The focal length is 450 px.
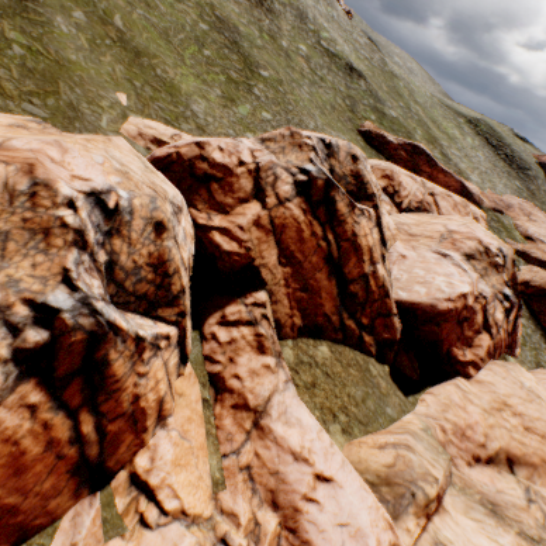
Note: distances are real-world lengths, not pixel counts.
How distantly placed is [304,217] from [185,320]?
948 centimetres

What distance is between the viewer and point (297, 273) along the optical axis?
2324 cm

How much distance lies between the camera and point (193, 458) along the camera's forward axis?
16.4 meters

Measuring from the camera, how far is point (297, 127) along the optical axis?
38.5 m

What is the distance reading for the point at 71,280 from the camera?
461 inches

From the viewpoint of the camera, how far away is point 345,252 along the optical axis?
24742mm

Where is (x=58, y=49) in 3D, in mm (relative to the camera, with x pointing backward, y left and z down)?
(-24294, 12512, -13029)

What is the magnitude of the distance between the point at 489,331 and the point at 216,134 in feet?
73.5

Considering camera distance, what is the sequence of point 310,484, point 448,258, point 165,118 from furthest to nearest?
point 448,258
point 165,118
point 310,484

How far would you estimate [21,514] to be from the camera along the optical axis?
12068 mm

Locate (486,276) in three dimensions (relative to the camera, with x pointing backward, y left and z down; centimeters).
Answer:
(-3236, -1475, 2)

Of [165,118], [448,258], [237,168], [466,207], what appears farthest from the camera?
[466,207]

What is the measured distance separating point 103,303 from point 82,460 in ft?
14.9

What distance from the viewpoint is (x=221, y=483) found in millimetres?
17051

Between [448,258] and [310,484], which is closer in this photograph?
[310,484]

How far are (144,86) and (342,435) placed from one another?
77.8ft

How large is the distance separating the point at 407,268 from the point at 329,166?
951 cm

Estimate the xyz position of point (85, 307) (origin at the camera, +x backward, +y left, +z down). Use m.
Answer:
(-11.78, 4.96, 0.85)

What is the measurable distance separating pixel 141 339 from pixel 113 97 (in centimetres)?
1806

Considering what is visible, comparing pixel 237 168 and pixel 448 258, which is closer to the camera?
pixel 237 168

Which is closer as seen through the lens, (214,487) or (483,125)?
(214,487)

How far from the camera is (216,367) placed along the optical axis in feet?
63.7

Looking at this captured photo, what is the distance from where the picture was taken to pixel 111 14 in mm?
29530
